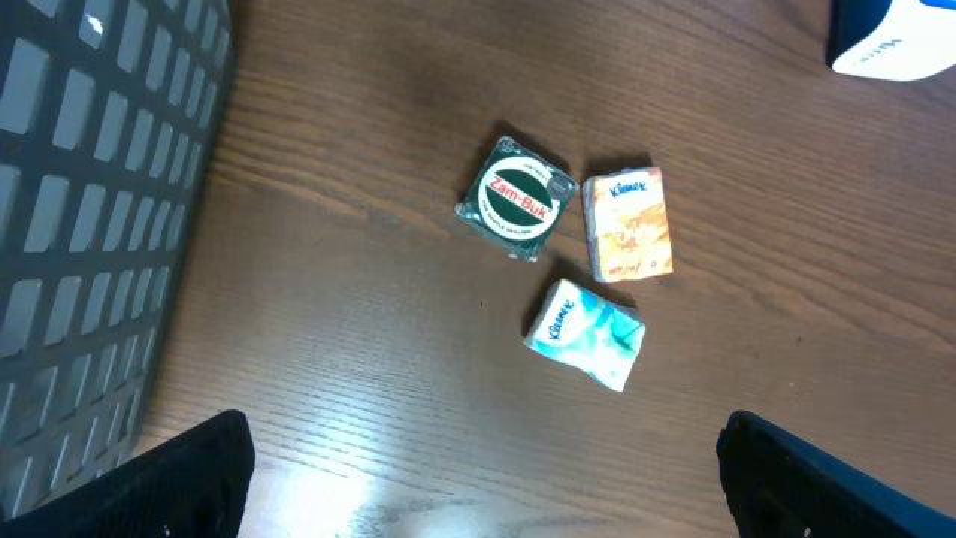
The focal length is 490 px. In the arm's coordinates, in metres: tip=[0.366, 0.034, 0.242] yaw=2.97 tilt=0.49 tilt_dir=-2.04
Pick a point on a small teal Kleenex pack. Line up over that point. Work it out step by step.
Small teal Kleenex pack: at (586, 334)
Spot straight below the gripper: (425, 323)
Offset right in the image ≈ 0.104 m
Offset up in the image ≈ -0.004 m
Image right, in the arm's axes = (cos(yaw), sin(yaw)) = (cos(2.97), sin(2.97)) = (-0.985, 0.171)
Image up, in the arm's axes = (-sin(yaw), cos(yaw)) = (-0.171, -0.985)
Move = offset right · image right + offset up · image up = 0.104 · (-0.985, 0.171) + (-0.004) · (-0.171, -0.985) = (-0.102, 0.022) m
New position = tip + move = (0.366, 0.034) + (-0.102, 0.022) = (0.264, 0.056) m
Length of the move = √((-0.102)² + 0.022²) = 0.104 m
Lined up already (within 0.02 m)? 0.104 ≥ 0.02, so no
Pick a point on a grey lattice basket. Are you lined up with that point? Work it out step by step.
Grey lattice basket: at (114, 65)
Spot straight below the gripper: (425, 323)
Offset right in the image ≈ -0.121 m
Offset up in the image ≈ 0.109 m
Image right, in the arm's axes = (cos(yaw), sin(yaw)) = (cos(2.97), sin(2.97)) = (-0.985, 0.171)
Image up, in the arm's axes = (-sin(yaw), cos(yaw)) = (-0.171, -0.985)
Move = offset right · image right + offset up · image up = -0.121 · (-0.985, 0.171) + 0.109 · (-0.171, -0.985) = (0.101, -0.128) m
New position = tip + move = (0.366, 0.034) + (0.101, -0.128) = (0.467, -0.094) m
Length of the move = √(0.101² + (-0.128)²) = 0.163 m
Lined up (within 0.02 m)? 0.163 ≥ 0.02, so no
